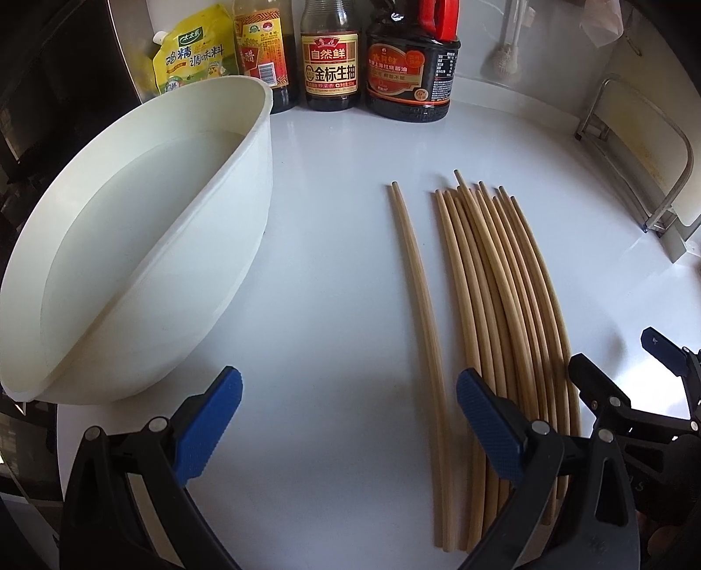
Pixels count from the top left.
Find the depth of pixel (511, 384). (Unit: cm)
The camera is 12.0 cm from pixel (511, 384).
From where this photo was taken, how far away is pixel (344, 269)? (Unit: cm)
Roughly 15.9 cm from the viewpoint.
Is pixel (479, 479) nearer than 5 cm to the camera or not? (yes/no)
no
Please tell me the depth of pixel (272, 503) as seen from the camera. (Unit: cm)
Approximately 9.9 cm.
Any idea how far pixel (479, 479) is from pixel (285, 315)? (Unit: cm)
Roughly 13.7 cm.
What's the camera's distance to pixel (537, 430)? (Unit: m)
It's roughly 0.061 m from the lens.
